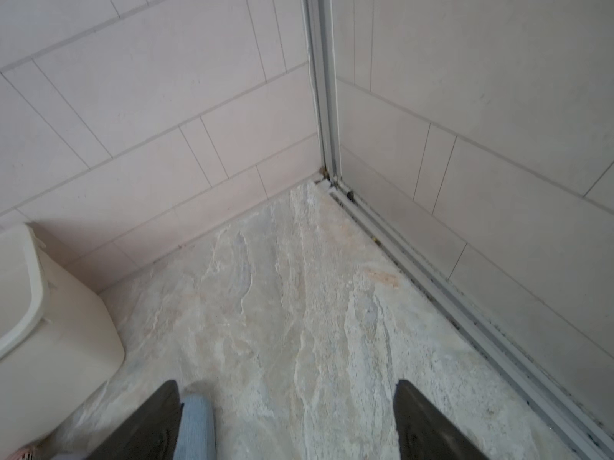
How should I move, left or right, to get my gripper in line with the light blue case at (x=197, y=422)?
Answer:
left
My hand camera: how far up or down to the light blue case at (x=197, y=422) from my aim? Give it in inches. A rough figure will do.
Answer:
down by 9 inches
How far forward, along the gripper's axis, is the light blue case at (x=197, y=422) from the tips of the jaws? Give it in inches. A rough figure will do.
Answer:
5 inches
